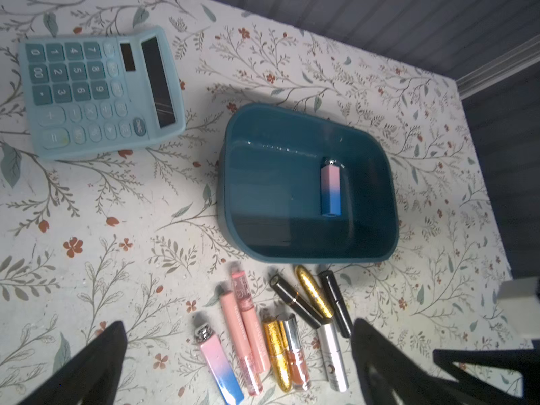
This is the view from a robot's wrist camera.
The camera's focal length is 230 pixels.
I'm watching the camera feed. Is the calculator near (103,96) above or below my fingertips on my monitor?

above

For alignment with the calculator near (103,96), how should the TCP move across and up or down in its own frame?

13.7 centimeters left / 7.4 centimeters up

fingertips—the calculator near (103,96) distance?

~24.7 centimeters

